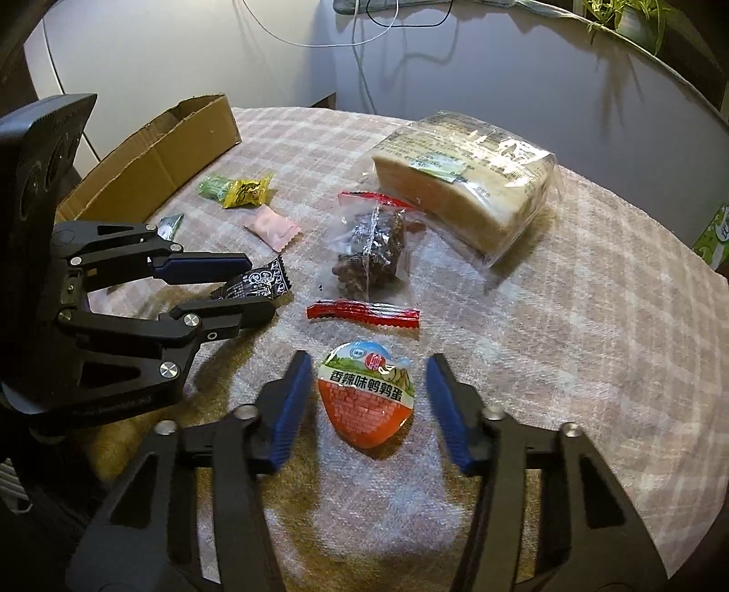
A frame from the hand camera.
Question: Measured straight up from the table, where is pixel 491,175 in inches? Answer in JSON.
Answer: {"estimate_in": 1.4}

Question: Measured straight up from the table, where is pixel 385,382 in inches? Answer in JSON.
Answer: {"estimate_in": 0.6}

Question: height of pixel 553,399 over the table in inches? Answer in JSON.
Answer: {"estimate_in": 0.0}

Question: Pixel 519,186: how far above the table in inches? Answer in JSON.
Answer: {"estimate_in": 1.4}

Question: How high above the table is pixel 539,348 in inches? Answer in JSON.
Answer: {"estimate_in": 0.0}

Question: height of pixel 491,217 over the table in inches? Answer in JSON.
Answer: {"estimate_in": 1.1}

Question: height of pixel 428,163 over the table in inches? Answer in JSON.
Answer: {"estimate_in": 1.2}

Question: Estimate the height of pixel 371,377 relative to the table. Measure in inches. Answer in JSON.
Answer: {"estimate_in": 0.7}

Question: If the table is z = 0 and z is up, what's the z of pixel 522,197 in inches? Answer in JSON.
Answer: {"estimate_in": 1.3}

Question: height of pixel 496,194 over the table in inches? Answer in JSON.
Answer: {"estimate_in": 1.2}

